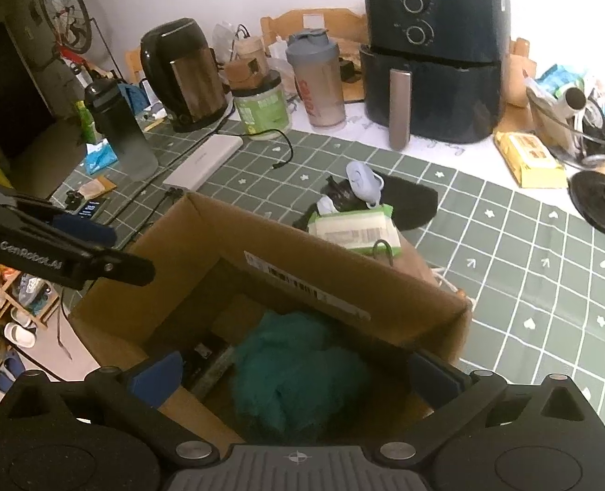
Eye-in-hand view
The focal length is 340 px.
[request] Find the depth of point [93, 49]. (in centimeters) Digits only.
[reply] 159.5
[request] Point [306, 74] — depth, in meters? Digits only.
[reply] 0.554
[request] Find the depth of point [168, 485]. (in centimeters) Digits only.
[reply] 4.3
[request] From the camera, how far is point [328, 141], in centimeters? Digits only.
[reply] 62.1
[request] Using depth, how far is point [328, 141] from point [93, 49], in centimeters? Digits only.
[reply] 193.5
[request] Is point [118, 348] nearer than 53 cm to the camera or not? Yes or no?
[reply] yes
